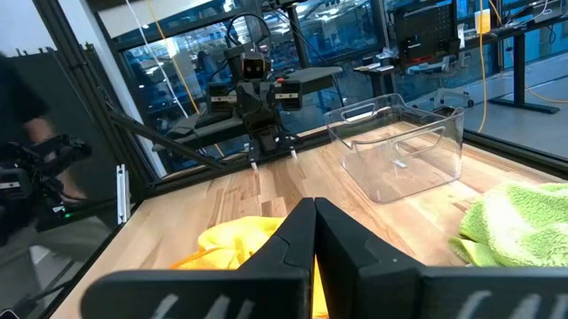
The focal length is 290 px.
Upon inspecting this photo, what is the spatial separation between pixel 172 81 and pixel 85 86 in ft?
9.72

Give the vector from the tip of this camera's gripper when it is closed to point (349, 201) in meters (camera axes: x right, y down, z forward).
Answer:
(0.087, 0.048, 0.356)

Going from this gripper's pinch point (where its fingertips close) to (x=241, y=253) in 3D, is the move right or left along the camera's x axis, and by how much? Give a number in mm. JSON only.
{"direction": "left", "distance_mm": 66}

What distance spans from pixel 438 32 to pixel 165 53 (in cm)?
278.1

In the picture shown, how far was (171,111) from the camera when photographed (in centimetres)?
347.4

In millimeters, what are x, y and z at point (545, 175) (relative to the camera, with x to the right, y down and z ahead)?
(347, 19, 385)

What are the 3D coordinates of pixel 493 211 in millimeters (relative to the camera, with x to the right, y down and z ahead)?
(225, 56, 313)

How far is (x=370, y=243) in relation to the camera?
0.227 ft

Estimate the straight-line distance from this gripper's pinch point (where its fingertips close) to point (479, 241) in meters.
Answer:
0.28

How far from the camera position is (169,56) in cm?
324.8

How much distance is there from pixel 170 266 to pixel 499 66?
403.2 cm

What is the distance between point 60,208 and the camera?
29.70 inches

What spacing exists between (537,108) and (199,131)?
9.797ft

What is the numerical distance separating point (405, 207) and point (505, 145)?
0.706 feet

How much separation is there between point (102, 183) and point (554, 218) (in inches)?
36.41

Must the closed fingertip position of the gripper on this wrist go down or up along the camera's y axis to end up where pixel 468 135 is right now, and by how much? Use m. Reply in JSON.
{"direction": "up", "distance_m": 0.067}

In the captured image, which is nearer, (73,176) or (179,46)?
(73,176)

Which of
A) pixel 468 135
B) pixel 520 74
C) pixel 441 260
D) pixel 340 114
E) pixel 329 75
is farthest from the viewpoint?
pixel 520 74

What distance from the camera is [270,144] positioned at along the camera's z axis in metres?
0.75

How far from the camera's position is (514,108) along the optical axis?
2.76 meters

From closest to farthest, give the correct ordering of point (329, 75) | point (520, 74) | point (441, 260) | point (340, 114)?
point (441, 260), point (340, 114), point (329, 75), point (520, 74)

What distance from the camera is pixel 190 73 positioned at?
3284 millimetres

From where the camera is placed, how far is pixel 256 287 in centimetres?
3.5

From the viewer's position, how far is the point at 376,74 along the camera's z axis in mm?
2211

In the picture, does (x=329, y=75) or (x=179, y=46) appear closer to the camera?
(x=329, y=75)

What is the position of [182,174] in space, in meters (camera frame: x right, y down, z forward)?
(-0.293, 0.037, 0.792)

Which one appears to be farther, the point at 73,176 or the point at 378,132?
the point at 73,176
